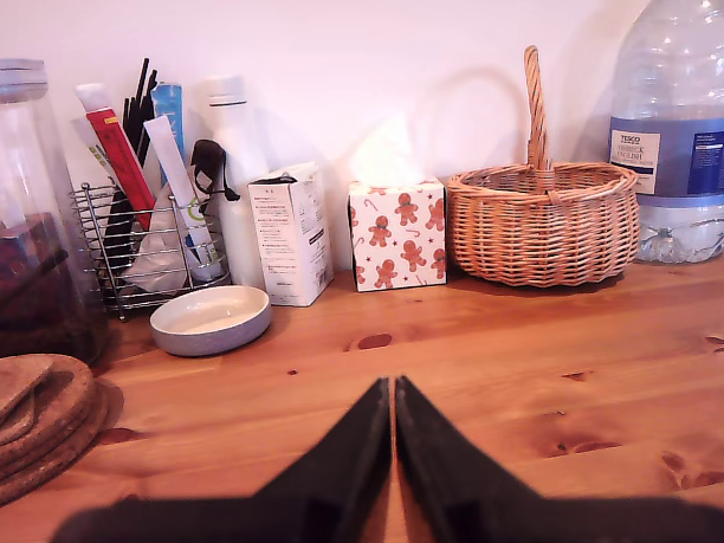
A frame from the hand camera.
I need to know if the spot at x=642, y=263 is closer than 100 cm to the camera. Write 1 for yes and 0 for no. 1
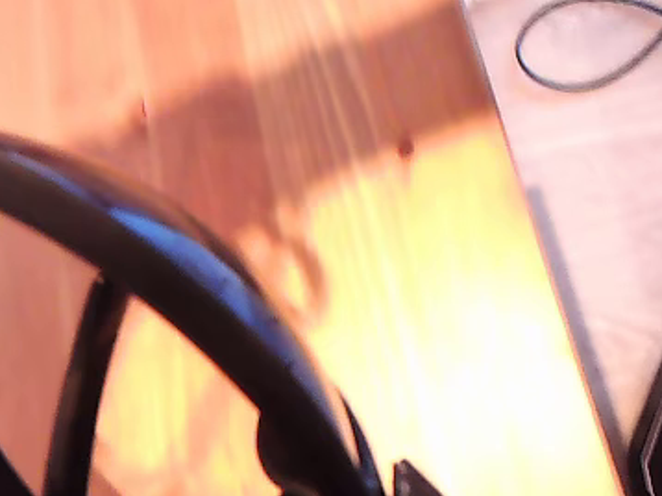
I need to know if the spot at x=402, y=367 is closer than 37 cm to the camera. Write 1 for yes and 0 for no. 1
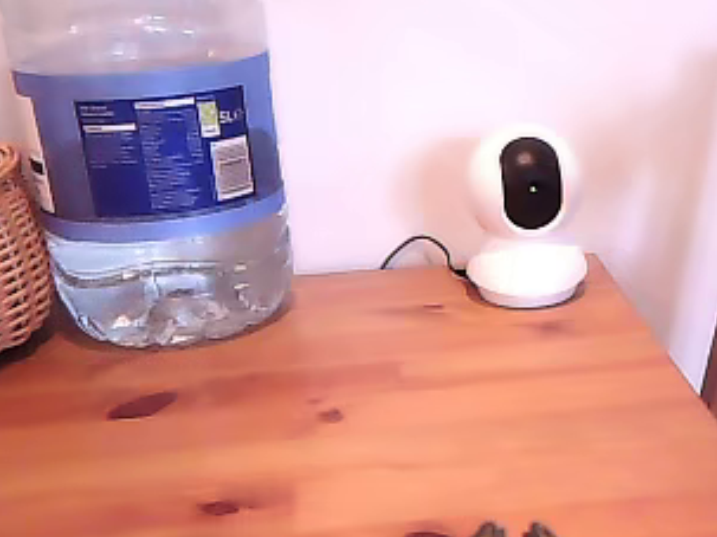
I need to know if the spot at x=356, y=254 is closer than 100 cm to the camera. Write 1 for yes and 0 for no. 1
